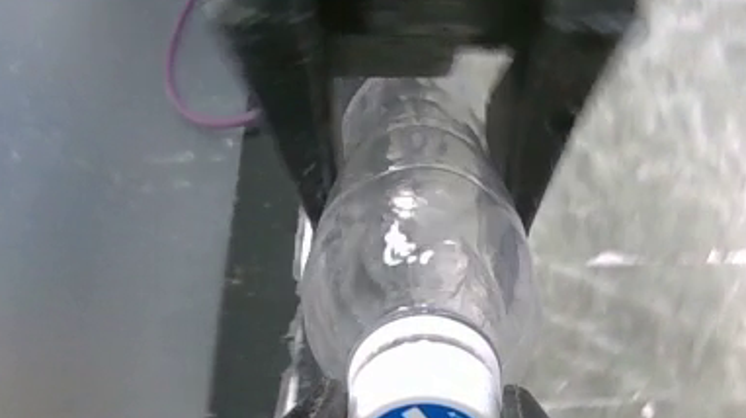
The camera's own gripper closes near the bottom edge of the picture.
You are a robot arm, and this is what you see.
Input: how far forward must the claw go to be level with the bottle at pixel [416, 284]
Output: Roughly 3.2cm
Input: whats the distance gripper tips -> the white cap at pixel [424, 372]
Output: Roughly 1.2cm
